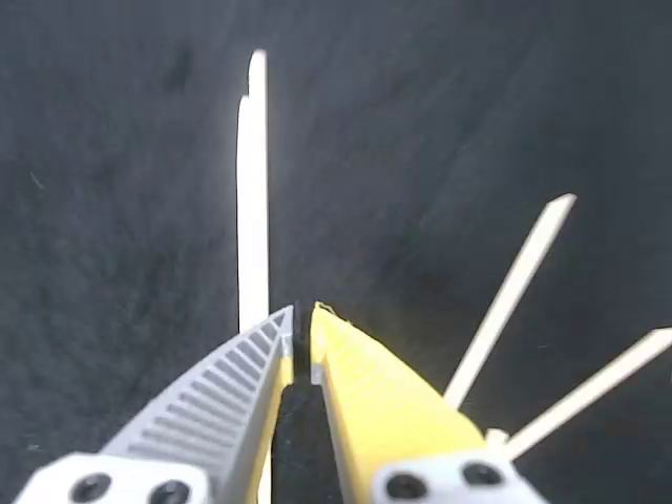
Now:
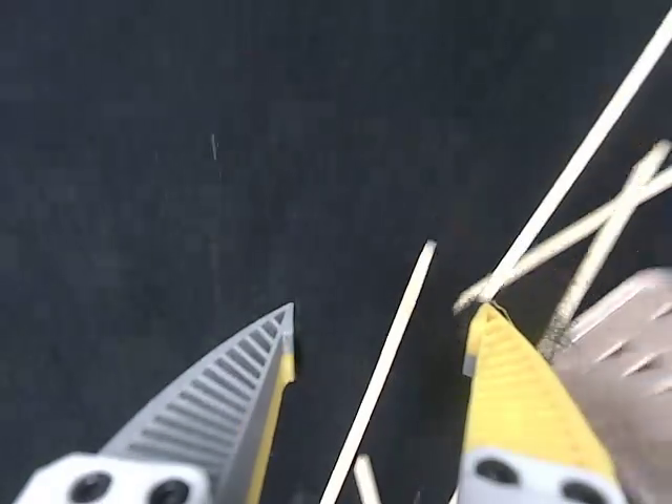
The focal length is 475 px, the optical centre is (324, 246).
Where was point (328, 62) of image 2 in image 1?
hidden
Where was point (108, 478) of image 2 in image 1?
on the gripper
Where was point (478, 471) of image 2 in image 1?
on the gripper
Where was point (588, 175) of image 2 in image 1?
hidden
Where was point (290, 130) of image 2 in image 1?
hidden
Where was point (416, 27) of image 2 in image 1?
hidden
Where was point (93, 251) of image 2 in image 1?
out of view
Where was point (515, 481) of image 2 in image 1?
on the gripper
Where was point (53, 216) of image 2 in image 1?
out of view
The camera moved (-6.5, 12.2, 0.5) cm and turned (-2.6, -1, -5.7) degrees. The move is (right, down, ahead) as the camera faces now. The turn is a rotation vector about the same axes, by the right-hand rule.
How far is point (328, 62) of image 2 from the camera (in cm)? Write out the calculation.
Match in image 1: hidden, so can't triangulate
Depth ≈ 19.1 cm
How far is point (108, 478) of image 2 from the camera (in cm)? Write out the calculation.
Match in image 1: it moves with the camera, so can't triangulate
Depth ≈ 7.3 cm
